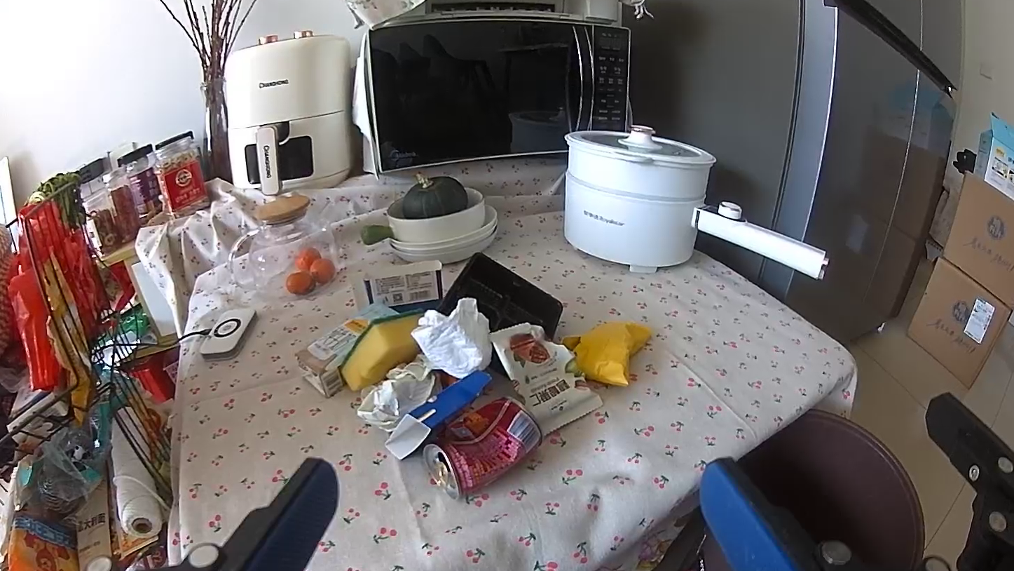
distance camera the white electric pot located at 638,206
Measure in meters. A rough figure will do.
It's 0.56 meters away.
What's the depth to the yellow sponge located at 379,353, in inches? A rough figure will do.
Depth: 14 inches.
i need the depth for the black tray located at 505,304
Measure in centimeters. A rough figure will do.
The camera is 45 centimeters from the black tray located at 505,304.
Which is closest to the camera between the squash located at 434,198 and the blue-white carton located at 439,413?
The blue-white carton is nearer the lens.
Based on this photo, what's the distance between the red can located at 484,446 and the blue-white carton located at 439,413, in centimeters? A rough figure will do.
Roughly 6 centimeters in a straight line.
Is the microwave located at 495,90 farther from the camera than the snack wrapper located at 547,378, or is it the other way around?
The microwave, it's more distant.
